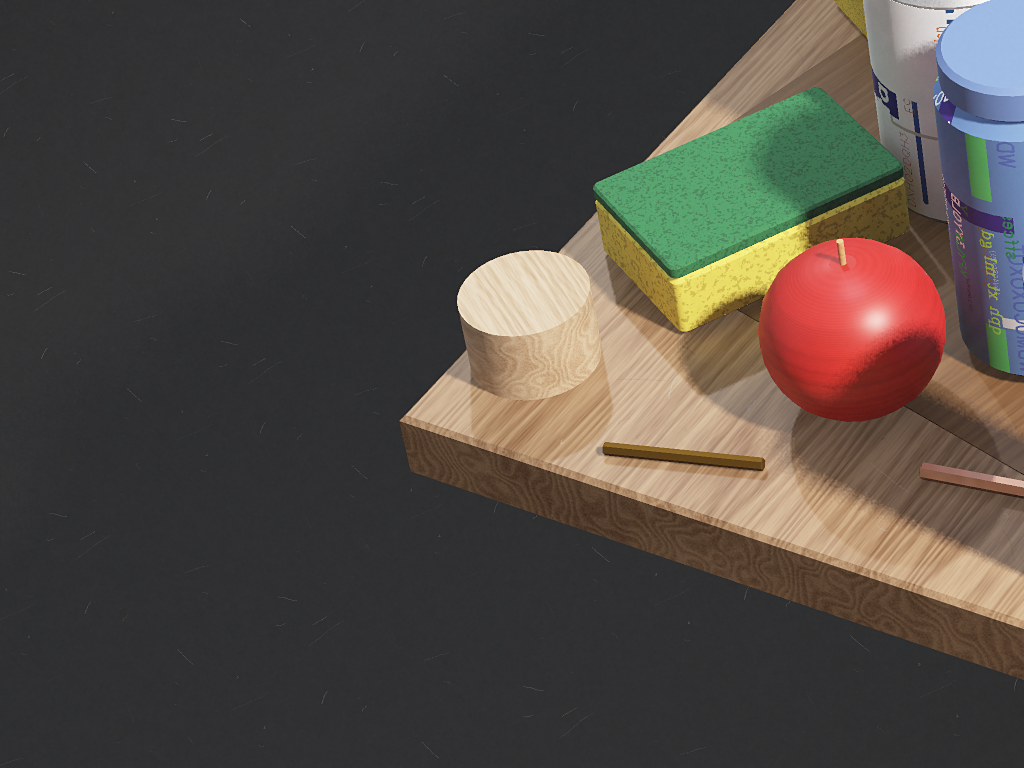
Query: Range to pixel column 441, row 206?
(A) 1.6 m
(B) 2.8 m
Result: B
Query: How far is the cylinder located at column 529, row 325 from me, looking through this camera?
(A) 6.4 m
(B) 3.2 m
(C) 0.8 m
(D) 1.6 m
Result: D
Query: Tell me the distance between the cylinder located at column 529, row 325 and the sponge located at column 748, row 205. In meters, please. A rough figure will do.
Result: 0.1 m
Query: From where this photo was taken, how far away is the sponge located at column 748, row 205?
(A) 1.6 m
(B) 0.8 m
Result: A
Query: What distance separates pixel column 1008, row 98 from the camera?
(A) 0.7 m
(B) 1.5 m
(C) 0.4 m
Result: B
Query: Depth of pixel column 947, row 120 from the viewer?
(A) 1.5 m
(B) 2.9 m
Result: A
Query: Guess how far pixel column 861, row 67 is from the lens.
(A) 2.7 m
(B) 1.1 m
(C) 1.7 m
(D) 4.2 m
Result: C
